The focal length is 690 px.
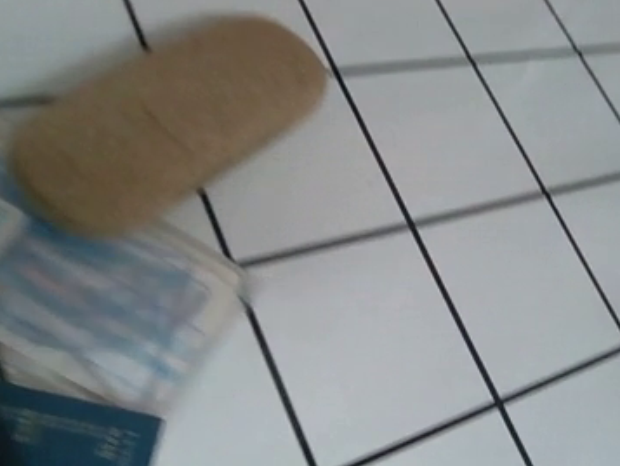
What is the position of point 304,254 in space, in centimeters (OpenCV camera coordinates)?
(-0.2, 1.0, 32.5)

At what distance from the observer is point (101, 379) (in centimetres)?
26.5

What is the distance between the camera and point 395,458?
0.289m

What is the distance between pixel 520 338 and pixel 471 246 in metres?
0.055

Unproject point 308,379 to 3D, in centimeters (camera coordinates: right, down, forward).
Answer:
(-0.1, 6.3, 29.4)

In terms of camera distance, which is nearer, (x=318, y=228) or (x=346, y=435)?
(x=346, y=435)

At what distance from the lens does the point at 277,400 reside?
0.936 ft

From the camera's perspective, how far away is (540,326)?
1.146 ft

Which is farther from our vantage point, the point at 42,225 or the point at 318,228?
the point at 318,228

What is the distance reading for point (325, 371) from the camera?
29.9 centimetres

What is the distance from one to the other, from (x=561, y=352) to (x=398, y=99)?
0.167 metres

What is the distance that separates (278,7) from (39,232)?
19.6 centimetres

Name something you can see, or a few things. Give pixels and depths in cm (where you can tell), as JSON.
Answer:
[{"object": "dark blue book", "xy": [73, 454], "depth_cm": 24.0}, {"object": "clear bluish-white packet", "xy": [51, 279]}, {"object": "tan pencil case", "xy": [164, 119], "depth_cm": 28.9}]

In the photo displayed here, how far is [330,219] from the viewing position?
0.339m

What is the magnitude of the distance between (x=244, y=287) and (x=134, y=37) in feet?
0.469

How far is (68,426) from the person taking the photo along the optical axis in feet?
0.798

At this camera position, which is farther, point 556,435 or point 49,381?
point 556,435

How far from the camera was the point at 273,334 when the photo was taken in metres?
0.300
